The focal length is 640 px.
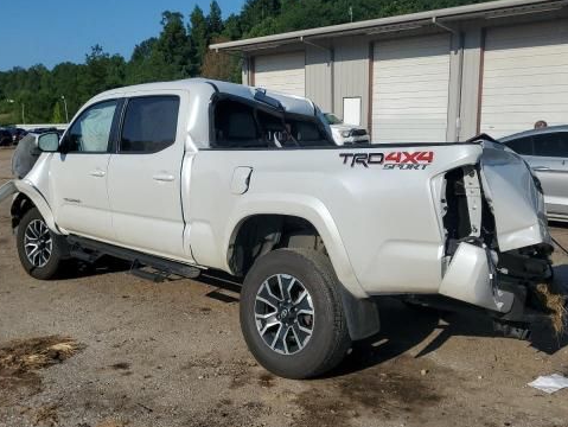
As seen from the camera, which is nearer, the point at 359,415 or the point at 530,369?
the point at 359,415

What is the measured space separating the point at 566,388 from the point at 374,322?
4.37 ft

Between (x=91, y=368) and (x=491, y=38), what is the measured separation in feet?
55.7

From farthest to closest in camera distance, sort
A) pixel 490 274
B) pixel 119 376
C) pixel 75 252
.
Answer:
1. pixel 75 252
2. pixel 119 376
3. pixel 490 274

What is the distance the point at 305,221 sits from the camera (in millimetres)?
4290

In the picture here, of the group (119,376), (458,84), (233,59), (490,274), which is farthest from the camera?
(233,59)

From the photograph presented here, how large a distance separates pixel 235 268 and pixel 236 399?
1.09 m

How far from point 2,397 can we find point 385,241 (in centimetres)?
258

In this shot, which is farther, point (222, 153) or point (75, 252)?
point (75, 252)

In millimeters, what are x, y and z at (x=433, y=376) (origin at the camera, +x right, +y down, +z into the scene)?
(1020, 1113, 4304)

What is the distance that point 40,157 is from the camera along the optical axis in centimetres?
670

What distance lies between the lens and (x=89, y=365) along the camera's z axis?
4.51m

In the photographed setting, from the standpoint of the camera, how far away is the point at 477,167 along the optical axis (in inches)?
139

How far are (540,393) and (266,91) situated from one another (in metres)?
3.48

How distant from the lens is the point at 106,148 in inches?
230

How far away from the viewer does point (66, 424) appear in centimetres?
361

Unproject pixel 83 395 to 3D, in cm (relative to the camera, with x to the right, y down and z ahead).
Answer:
(-127, 115, 400)

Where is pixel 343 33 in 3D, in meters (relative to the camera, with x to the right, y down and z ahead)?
(1.95, -5.89, 21.11)

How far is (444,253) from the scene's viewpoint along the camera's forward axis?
354cm

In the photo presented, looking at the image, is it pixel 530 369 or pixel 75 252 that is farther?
pixel 75 252

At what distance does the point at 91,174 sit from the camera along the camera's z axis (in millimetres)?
5849

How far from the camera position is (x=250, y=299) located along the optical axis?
4.35 meters

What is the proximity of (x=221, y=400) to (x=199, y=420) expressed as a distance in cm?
29
